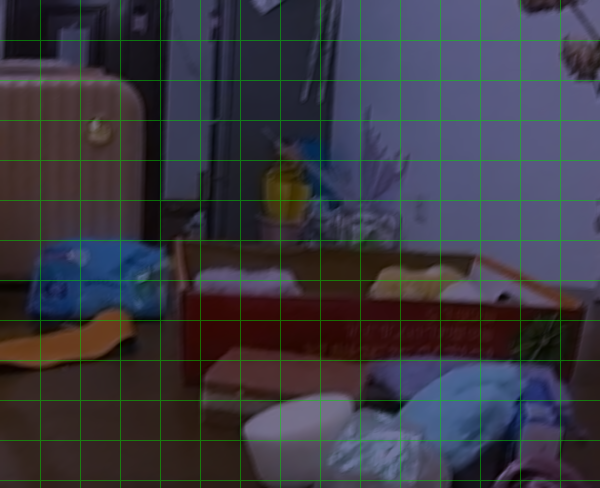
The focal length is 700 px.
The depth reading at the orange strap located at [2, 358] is 50.1 centimetres.
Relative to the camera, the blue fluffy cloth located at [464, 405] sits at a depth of 35.3 centimetres.
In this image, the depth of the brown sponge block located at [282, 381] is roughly 42.9 centimetres.
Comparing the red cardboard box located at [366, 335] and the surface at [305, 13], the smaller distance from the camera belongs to the red cardboard box located at [366, 335].
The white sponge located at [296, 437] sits 34.8 centimetres from the camera.
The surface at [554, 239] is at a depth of 149.9 centimetres.
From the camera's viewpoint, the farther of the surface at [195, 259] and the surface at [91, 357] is the surface at [195, 259].
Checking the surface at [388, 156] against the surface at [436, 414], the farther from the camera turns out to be the surface at [388, 156].
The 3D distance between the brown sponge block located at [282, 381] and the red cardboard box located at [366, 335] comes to 9.7 centimetres.
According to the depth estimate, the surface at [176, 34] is 482.9 centimetres from the camera.
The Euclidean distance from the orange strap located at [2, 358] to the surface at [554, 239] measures 128.5 centimetres.
